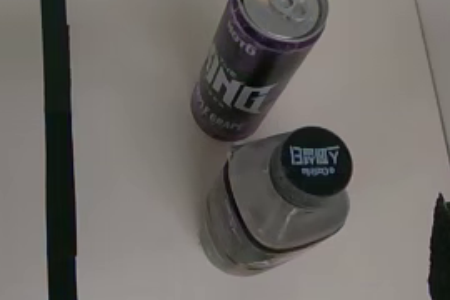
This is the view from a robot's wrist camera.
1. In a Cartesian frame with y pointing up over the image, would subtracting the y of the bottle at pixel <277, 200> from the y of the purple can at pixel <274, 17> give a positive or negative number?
positive
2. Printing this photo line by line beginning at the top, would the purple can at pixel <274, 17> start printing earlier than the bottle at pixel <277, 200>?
yes
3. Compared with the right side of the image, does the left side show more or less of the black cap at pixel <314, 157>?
less
